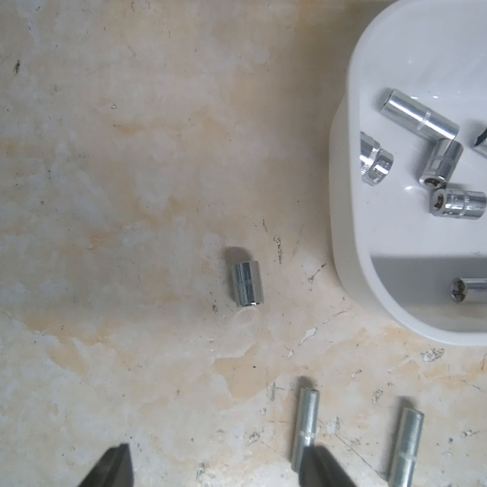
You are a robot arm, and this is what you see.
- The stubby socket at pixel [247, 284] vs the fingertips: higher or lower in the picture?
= Higher
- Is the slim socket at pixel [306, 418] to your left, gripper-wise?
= No
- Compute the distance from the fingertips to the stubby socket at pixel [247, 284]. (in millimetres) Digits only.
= 119
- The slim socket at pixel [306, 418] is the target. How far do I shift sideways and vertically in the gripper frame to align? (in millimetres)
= right: 49 and down: 78
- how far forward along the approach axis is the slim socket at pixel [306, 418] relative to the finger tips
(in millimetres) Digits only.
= 82
